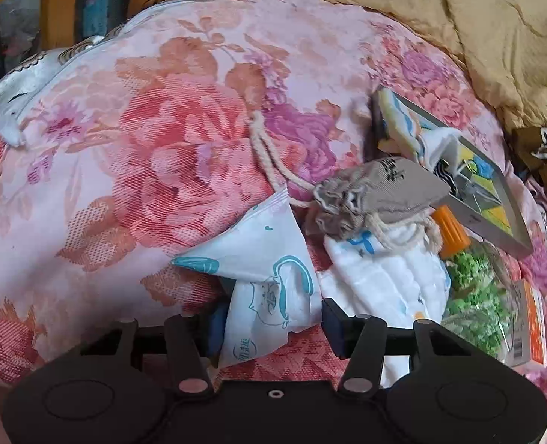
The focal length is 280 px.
- Do you think the point at [348, 275] or the point at [92, 185] is closer to the camera?
= point at [92, 185]
- What's the length of the vector from the point at [348, 275] to the point at [296, 63]? Report lengths in centimetres.
= 25.7
- Is the point at [296, 63] out past 70 cm from the camera? Reply YES or NO.
= NO.
- what depth is the point at [253, 254] at
Report lengths in centimetres.
= 13.3
- Give me the depth of the point at [177, 392]. Report lengths in centimetres.
= 5.4
- Can you tell how far the point at [458, 295] is from the camera? Report lengths in centimetres.
= 22.0
- Is the point at [438, 239] less than 30 cm away from where the picture was taken? Reply YES or NO.
= YES.
- Estimate the true distance between the point at [177, 392] and the point at [92, 185]. Report lengths in centimetres.
= 11.3
